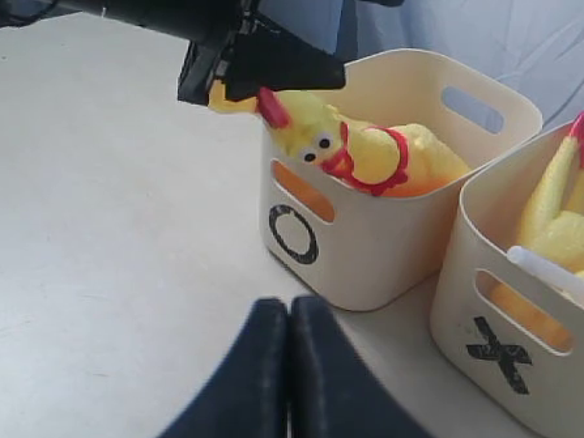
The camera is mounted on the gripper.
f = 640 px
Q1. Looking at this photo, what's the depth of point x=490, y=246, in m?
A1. The depth is 0.45 m.

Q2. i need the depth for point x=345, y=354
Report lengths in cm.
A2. Roughly 9 cm.

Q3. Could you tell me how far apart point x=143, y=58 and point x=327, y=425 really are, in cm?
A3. ~88 cm

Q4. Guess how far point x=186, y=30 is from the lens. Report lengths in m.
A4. It's roughly 0.31 m from the lens.

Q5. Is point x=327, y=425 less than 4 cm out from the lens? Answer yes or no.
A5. No.

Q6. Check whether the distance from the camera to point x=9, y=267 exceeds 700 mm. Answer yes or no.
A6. No.

